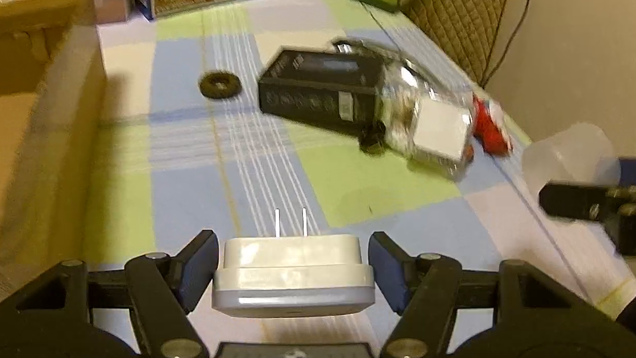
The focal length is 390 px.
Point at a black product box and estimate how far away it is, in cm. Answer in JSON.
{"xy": [332, 91], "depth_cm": 38.3}
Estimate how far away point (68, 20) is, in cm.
36.3
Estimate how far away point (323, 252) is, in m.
0.137
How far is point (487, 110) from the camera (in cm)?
41.4
